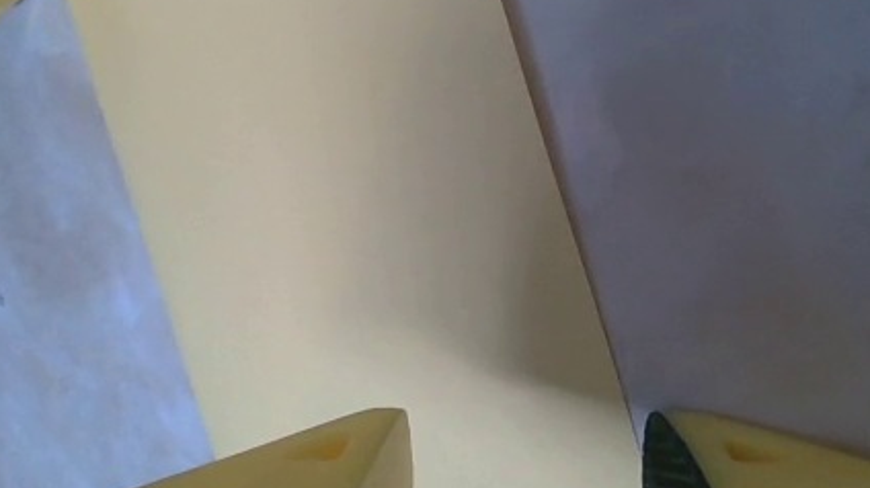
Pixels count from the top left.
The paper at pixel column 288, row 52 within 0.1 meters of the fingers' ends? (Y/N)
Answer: Y
